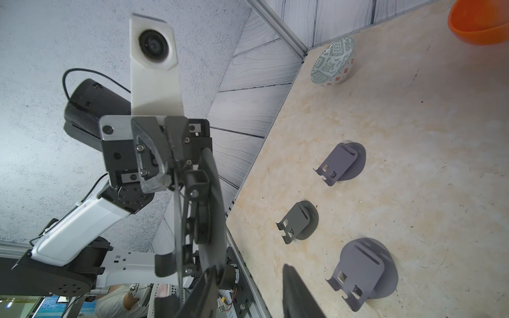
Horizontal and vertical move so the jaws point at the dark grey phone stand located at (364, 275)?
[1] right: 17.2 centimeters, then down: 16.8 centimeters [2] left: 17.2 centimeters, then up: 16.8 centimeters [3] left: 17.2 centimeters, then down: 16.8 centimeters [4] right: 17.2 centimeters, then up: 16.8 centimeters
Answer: 1
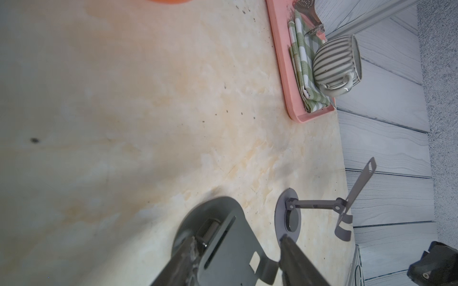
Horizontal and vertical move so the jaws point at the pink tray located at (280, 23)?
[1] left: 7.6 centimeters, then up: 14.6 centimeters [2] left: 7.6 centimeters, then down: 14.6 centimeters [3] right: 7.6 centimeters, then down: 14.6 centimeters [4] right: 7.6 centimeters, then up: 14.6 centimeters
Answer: 4
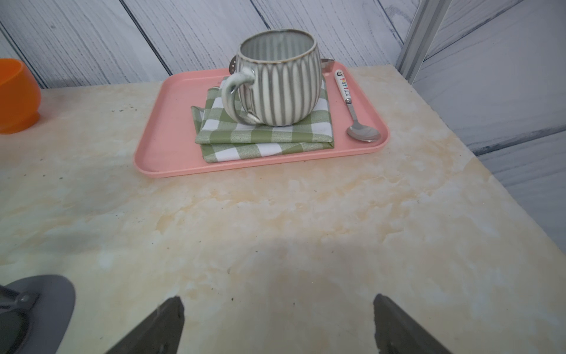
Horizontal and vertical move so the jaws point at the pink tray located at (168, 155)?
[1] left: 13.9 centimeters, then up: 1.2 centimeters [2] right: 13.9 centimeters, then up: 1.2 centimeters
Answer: 1
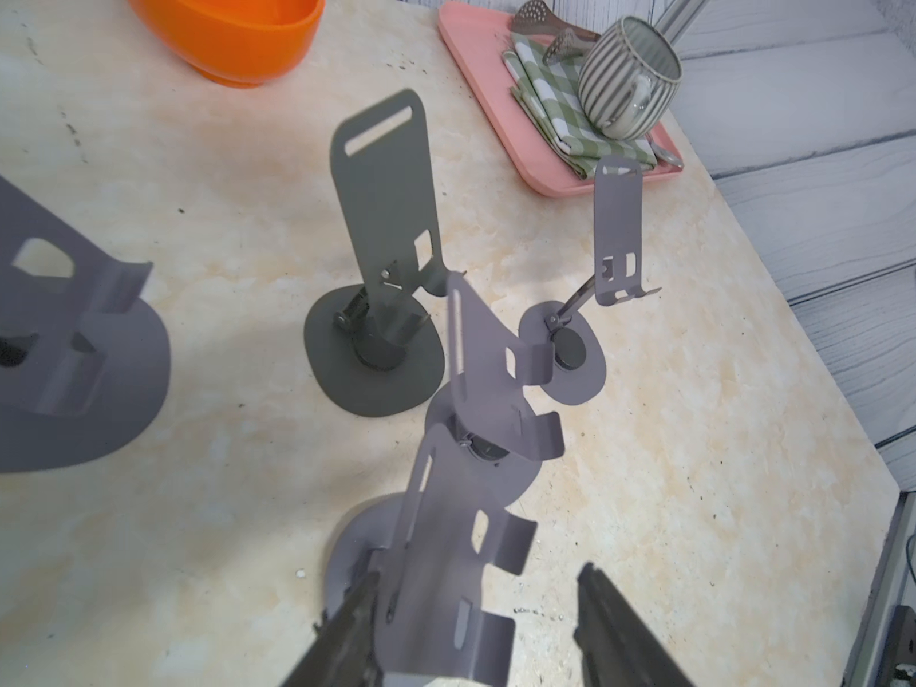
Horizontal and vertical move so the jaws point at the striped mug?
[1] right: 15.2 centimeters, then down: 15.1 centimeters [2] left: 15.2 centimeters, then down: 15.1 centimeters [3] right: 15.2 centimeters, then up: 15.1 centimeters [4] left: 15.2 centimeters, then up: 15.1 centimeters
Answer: 3
